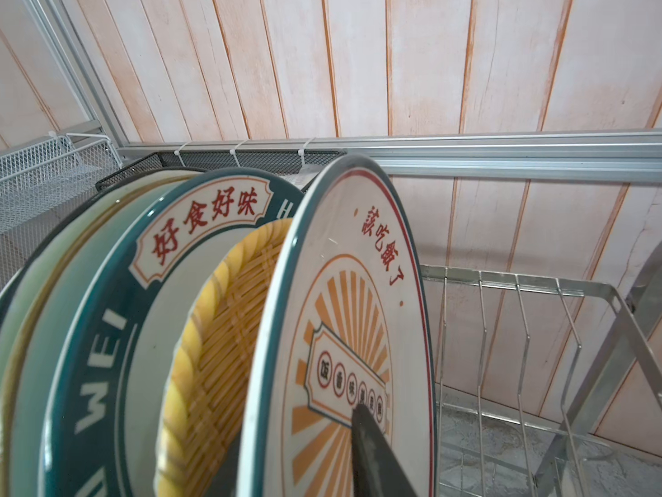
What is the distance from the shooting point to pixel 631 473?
16.11 inches

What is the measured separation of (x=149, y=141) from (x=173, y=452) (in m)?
0.57

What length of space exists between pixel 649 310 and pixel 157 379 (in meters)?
0.26

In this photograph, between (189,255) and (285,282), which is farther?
(189,255)

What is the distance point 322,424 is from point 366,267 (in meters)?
0.08

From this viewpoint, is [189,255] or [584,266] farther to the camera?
[584,266]

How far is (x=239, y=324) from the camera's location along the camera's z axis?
0.399ft

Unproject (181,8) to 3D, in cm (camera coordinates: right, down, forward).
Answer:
(-19.0, -28.5, 37.1)

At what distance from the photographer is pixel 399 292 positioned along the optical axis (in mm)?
196

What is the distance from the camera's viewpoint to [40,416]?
0.249 feet

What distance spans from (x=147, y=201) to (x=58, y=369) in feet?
0.20

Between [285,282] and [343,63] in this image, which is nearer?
[285,282]

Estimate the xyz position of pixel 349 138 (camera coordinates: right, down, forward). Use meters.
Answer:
(0.019, -0.123, 0.368)

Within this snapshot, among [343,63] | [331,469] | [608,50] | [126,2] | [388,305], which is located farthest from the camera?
[126,2]

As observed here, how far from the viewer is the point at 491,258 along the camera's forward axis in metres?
0.39

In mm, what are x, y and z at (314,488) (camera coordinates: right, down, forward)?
(-6, 73, 99)

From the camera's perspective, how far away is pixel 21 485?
0.241 feet

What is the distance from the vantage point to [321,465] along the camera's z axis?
10.5 cm

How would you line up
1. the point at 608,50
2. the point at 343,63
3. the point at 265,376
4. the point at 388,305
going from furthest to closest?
the point at 343,63
the point at 608,50
the point at 388,305
the point at 265,376

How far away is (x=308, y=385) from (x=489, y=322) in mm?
409

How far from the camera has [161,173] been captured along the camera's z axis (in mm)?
142

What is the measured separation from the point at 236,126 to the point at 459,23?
297 mm

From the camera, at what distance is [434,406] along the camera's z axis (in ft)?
0.71
